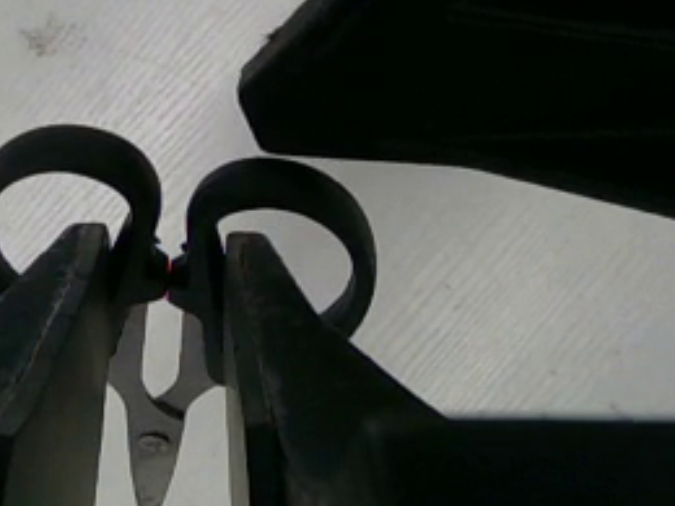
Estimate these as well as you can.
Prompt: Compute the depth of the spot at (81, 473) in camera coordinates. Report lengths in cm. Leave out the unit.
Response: 10.8

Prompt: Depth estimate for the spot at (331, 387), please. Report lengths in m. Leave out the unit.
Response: 0.089

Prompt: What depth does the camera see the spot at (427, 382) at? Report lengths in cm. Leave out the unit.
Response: 38.7

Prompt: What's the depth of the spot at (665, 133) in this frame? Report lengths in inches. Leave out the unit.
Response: 4.4

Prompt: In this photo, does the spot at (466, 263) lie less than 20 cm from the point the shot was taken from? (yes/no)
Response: no

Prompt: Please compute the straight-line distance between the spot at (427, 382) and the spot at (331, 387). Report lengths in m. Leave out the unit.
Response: 0.302

